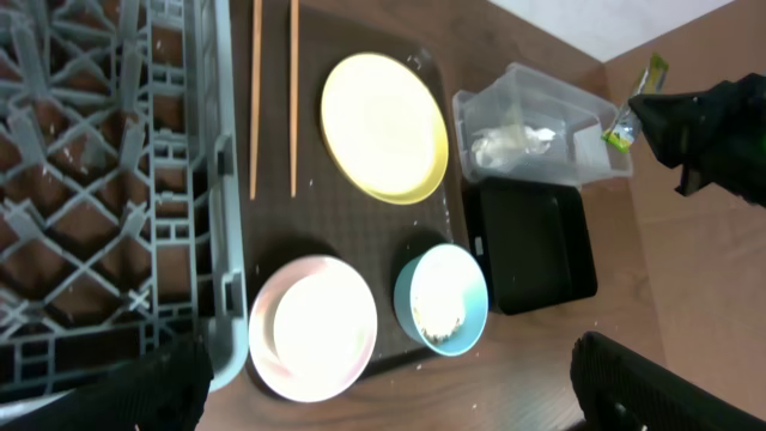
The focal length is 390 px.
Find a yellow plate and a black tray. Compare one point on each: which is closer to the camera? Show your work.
Yellow plate: pixel (384, 129), depth ≈ 47.4 cm
Black tray: pixel (524, 216), depth ≈ 61.4 cm
Depths: 47.4 < 61.4
Closer: yellow plate
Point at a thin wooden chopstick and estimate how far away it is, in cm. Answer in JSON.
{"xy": [256, 41], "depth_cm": 38.5}
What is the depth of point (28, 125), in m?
0.215
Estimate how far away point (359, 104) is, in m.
0.457
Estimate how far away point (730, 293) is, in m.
0.751
